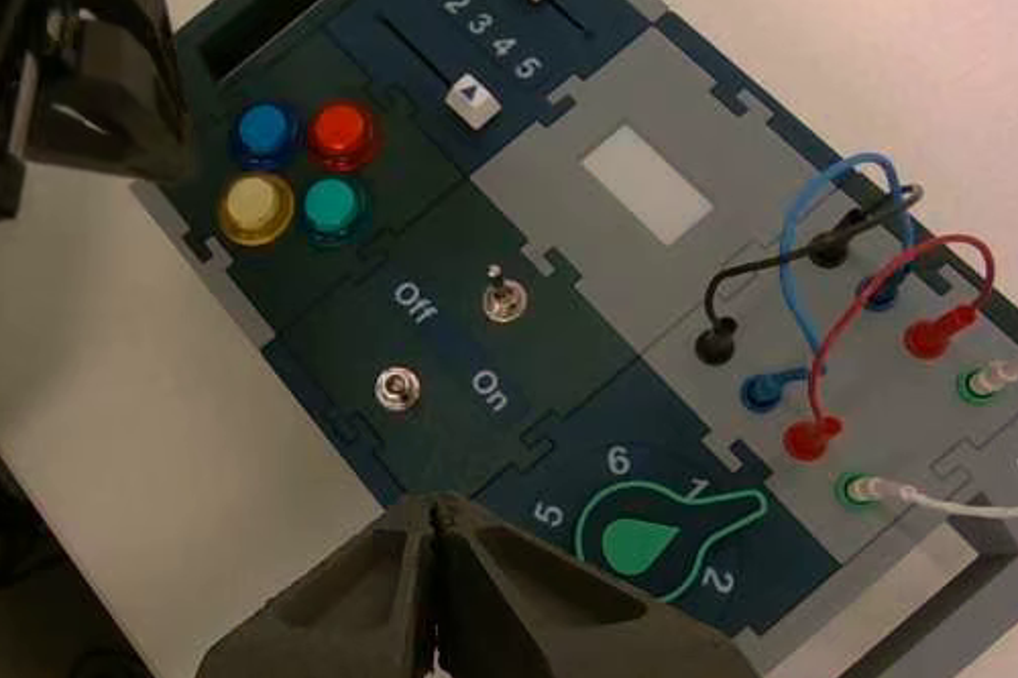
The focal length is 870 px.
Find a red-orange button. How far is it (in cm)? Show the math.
Position in the image: (343, 129)
Edge pixels: (345, 102), (345, 170)
Size in the image = 170 - 102 = 68 px
Real size: about 2.8 cm
Depth = focal length * real size / size in the image = 870 * 2.8 / 68 = 35.8 cm
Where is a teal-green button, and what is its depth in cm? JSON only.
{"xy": [332, 196], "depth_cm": 35.0}
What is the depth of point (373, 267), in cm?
35.0
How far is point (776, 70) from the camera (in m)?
0.429
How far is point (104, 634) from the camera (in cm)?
68.4
